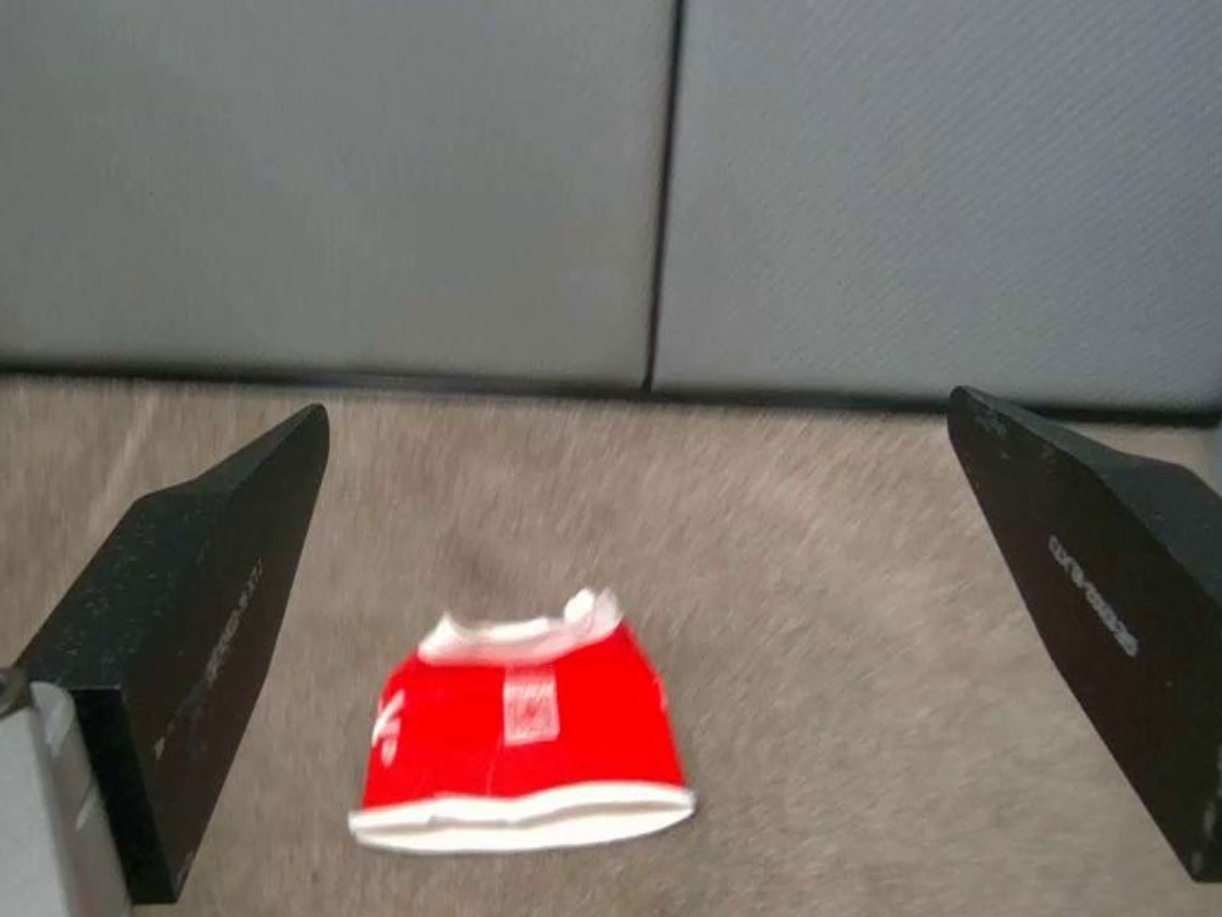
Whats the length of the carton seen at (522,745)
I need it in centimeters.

16 centimetres

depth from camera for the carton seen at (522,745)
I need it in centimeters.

40 centimetres

